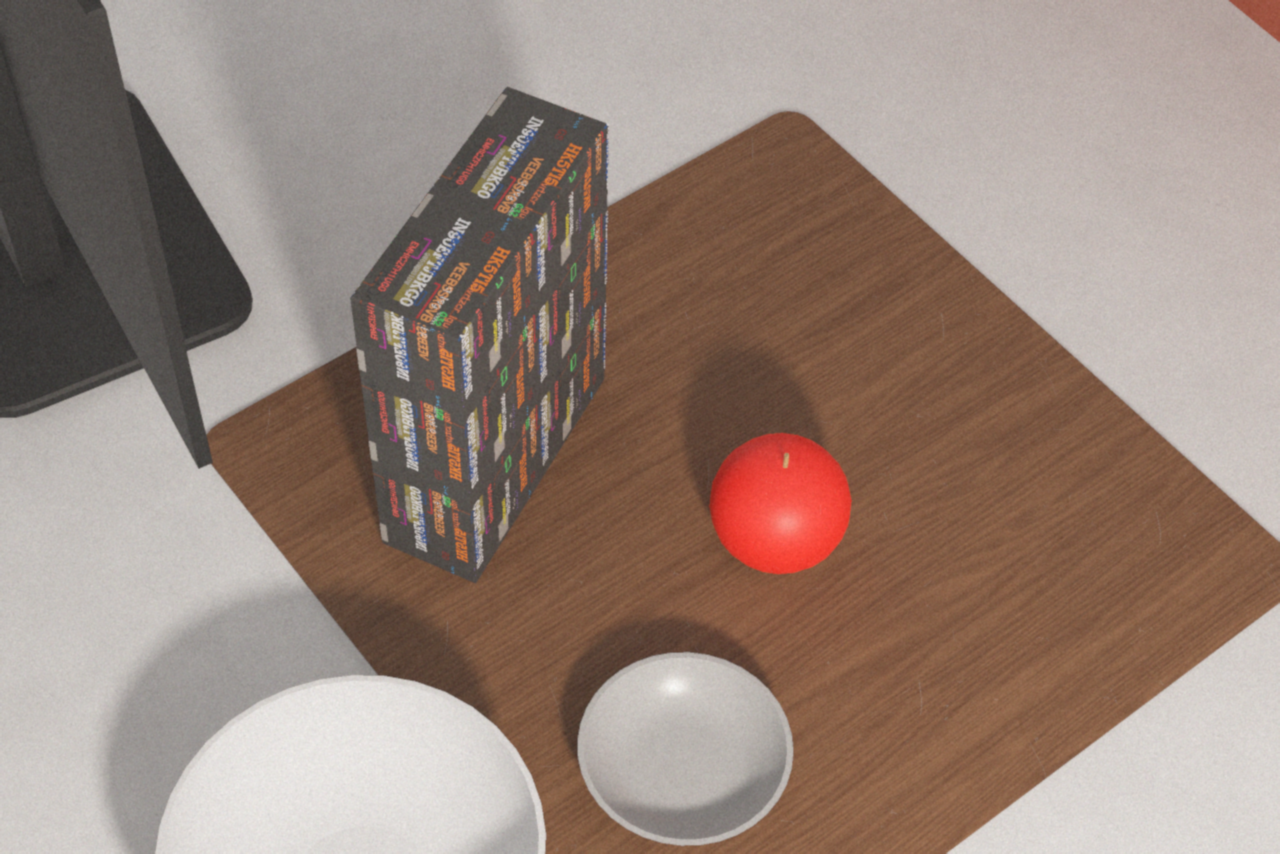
**Question:** Along the viewing direction, how far away is the box seen at x=485, y=331 in inches? Tell me briefly.
**Answer:** Maybe 40.2 inches.

**Question:** Let me know how far beyond the spot at pixel x=499, y=421 the spot at pixel x=1037, y=336 sits along the viewing direction. (in inches) Tell me briefly.
**Answer:** Just about 7.0 inches.

**Question:** Determine the distance from the box seen at x=485, y=331 to the spot at pixel x=537, y=619. (in inches) Answer in a sentence.
**Answer:** I get 7.7 inches.

